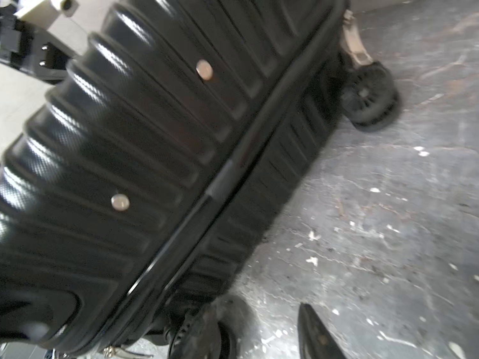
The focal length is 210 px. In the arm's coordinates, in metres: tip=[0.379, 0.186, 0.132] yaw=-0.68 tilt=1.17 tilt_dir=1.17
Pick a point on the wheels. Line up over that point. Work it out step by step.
Wheels: pixel (370, 95)
Where the gripper would land: (340, 334)
Offset right in the image: about 0.083 m
Offset up in the image: about 0.189 m
Image right, in the arm's axes = (cos(yaw), sin(yaw)) = (cos(-0.68), sin(-0.68)) = (0.778, -0.629)
Image up, in the arm's axes = (-sin(yaw), cos(yaw)) = (0.629, 0.778)
Move = offset right * image right + offset up * image up = 0.083 * (0.778, -0.629) + 0.189 * (0.629, 0.778) = (0.183, 0.095) m
New position = tip + move = (0.379, 0.186) + (0.183, 0.095) = (0.562, 0.281) m
Length of the move = sqrt(0.183^2 + 0.095^2) = 0.206 m
Lined up already (within 0.02 m)? 0.206 >= 0.02, so no
